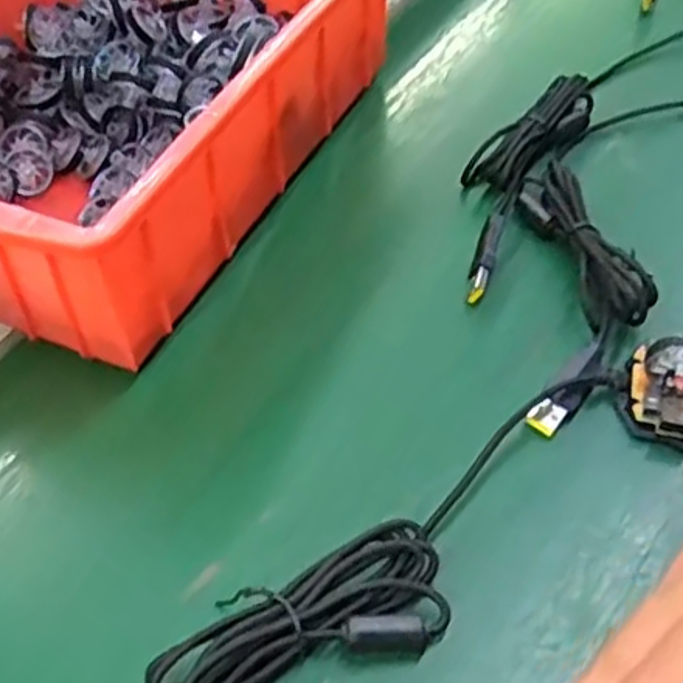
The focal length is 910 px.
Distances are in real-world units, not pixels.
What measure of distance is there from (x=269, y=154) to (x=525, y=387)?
0.543 ft

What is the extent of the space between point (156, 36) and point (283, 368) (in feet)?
0.708

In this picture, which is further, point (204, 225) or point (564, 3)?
point (564, 3)

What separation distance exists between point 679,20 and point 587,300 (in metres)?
0.274

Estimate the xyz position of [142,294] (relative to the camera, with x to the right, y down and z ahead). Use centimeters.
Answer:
(-8.1, -1.9, 36.8)

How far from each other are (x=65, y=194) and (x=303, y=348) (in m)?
0.156

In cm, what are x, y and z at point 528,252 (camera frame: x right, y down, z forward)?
(8.8, -4.2, 43.8)

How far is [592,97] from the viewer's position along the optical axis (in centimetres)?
51.2

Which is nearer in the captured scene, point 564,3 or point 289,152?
point 289,152

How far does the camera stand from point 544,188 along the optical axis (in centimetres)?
44.6

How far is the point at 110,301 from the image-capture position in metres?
0.355

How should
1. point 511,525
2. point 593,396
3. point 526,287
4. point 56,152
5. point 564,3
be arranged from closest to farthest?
point 511,525
point 593,396
point 526,287
point 56,152
point 564,3

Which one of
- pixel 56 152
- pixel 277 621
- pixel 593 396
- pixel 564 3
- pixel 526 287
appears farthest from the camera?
pixel 564 3

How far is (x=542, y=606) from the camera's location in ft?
1.043

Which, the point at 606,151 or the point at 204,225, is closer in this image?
the point at 204,225

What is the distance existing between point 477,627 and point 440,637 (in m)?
0.013

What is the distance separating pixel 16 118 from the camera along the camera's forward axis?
0.488 metres

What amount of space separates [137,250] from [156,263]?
0.019 meters

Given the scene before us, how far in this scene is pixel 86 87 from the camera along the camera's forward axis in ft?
1.642

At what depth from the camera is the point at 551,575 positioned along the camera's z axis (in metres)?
0.325

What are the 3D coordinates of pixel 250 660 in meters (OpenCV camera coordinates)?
(-0.029, 0.103, 0.294)

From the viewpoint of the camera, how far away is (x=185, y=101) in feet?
1.537

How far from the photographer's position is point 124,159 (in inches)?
18.38
